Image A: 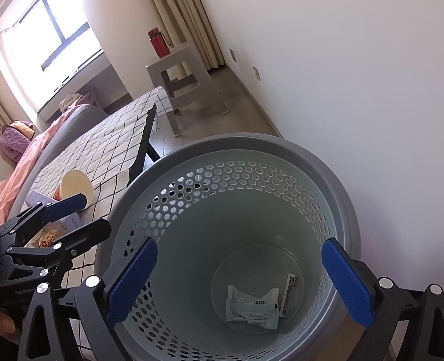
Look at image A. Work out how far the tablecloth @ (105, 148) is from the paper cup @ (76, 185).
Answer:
about 170 mm
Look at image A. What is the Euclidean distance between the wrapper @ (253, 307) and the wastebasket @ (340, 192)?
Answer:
about 260 mm
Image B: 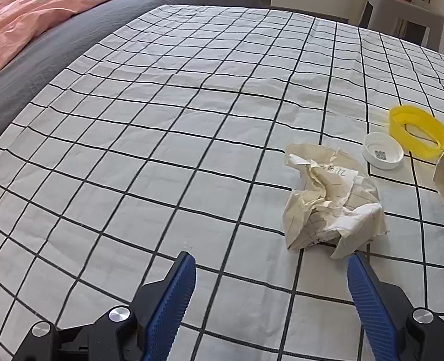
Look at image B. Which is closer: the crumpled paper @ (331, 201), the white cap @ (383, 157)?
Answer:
the crumpled paper
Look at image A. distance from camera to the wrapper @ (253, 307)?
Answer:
about 297 mm
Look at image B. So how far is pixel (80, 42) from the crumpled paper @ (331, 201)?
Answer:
about 468 mm
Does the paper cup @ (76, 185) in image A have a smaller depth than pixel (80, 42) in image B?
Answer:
yes
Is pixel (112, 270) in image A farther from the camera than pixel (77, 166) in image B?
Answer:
no
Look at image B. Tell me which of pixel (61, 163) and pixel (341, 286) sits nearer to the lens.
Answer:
pixel (341, 286)
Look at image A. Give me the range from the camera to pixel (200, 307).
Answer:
about 316 mm
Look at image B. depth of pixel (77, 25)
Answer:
about 444 mm
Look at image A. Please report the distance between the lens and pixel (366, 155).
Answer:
about 262 mm
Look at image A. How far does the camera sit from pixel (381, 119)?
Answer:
about 196 mm
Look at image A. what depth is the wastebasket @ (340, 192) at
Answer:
about 144 mm
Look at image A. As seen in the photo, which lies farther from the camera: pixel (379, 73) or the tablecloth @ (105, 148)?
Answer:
the tablecloth @ (105, 148)
